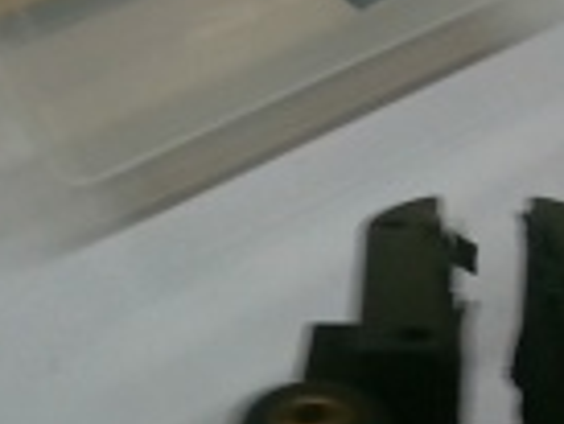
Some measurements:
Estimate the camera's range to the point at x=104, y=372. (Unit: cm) 16.4
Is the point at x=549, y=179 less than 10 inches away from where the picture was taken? yes
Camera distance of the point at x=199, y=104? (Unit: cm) 17.0
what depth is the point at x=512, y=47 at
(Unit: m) 0.201
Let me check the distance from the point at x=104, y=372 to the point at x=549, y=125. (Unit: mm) 102
